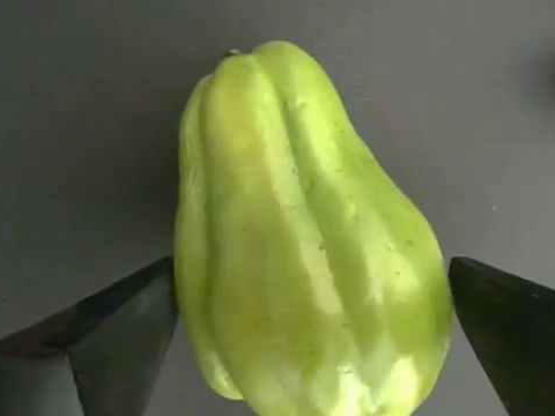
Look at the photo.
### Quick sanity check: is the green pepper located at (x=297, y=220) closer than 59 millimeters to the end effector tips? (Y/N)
Y

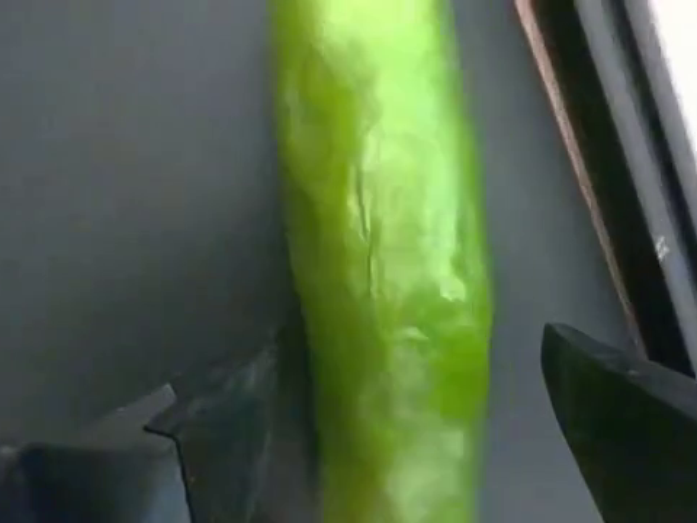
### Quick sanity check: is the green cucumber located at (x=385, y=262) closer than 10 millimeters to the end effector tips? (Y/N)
N

